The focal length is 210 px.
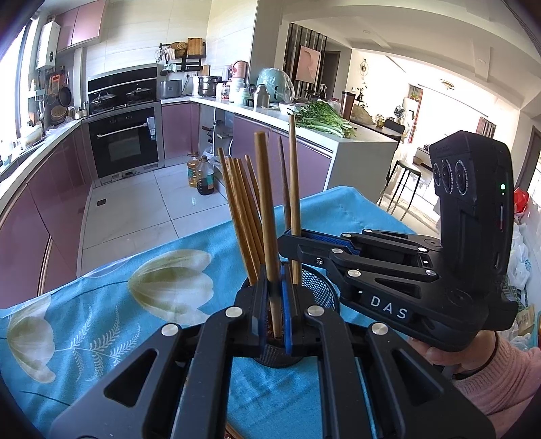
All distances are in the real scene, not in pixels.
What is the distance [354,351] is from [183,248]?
0.971ft

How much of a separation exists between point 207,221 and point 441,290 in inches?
61.33

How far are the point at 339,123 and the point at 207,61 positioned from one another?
2.293 m

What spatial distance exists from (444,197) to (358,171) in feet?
2.763

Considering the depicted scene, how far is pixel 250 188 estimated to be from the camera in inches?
7.28

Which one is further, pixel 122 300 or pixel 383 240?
pixel 122 300

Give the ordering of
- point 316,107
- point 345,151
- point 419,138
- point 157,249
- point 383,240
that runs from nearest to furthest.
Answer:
point 383,240
point 157,249
point 345,151
point 316,107
point 419,138

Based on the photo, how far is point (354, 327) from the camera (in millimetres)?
74

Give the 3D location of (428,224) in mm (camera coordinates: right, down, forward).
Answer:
(2041, 81, 2183)

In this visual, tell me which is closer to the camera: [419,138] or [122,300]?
[122,300]

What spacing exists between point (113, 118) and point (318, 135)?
6.590 feet

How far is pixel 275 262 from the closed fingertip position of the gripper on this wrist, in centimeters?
2.4

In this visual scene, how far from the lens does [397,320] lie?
0.074 metres

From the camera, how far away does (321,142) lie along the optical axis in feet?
2.428

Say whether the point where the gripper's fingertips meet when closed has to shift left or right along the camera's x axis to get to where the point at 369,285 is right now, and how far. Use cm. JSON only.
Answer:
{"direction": "right", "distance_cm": 4.6}

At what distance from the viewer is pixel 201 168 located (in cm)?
165.6

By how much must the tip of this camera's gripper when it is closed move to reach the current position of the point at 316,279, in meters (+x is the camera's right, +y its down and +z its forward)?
(0.044, 0.025, 0.067)

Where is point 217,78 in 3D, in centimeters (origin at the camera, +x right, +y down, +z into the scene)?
(-52.9, -134.7, 161.7)

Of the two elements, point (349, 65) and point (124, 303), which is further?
point (349, 65)

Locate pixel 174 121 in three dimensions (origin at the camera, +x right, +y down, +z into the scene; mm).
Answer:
(-1055, -1049, 1895)

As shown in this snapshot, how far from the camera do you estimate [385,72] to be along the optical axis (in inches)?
147.70

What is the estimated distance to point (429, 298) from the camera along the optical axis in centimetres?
6.9

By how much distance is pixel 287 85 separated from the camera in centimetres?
146.2

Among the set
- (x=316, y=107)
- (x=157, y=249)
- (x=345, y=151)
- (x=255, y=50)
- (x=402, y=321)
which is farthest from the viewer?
(x=255, y=50)

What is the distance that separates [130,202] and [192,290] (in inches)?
69.57

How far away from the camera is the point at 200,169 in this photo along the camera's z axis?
165.4cm

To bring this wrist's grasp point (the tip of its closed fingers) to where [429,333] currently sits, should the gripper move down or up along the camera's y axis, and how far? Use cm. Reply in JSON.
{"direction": "down", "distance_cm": 1.8}
